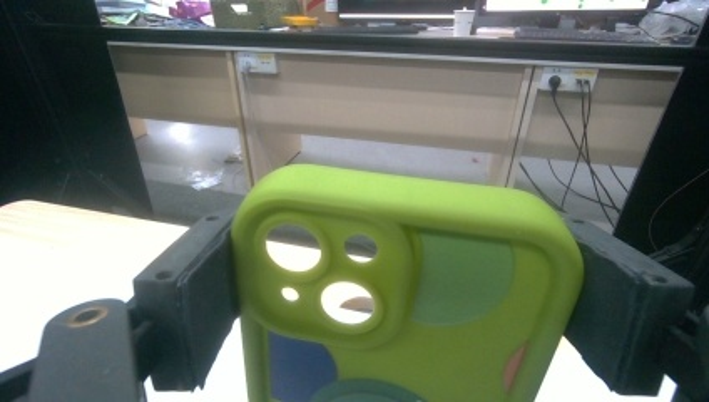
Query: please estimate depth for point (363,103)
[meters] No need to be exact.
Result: Roughly 1.50 meters.
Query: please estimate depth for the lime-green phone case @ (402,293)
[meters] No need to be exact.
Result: Roughly 0.08 meters.
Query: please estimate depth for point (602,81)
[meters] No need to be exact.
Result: Roughly 1.22 meters.
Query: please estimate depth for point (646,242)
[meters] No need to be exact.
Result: Roughly 1.13 meters.
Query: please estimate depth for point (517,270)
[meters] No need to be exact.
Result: Roughly 0.08 meters.
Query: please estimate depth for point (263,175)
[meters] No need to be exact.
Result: Roughly 1.87 meters.
